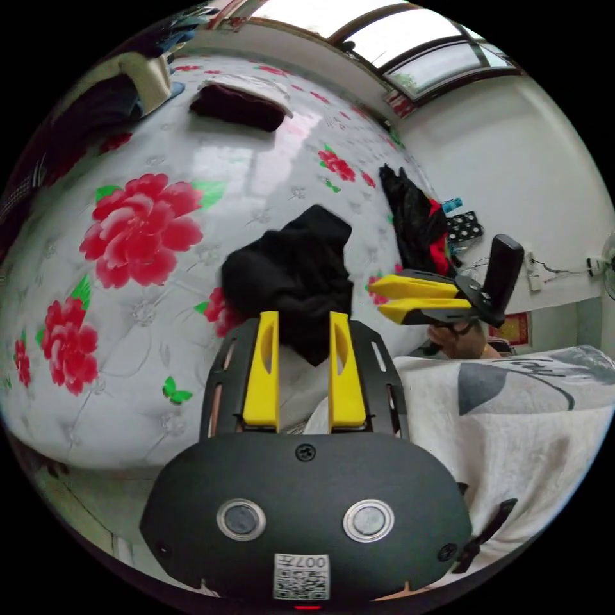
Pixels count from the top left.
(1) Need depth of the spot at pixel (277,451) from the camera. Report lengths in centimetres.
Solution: Close to 4.5 centimetres.
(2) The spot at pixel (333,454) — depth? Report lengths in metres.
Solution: Around 0.045 metres.
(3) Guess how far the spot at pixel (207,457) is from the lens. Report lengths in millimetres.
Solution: It's roughly 40 millimetres from the lens.
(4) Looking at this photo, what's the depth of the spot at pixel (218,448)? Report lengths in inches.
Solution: Estimated at 1.7 inches.
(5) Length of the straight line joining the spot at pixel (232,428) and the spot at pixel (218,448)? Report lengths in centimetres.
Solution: 1.2 centimetres
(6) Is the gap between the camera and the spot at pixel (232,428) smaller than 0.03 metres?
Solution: No.
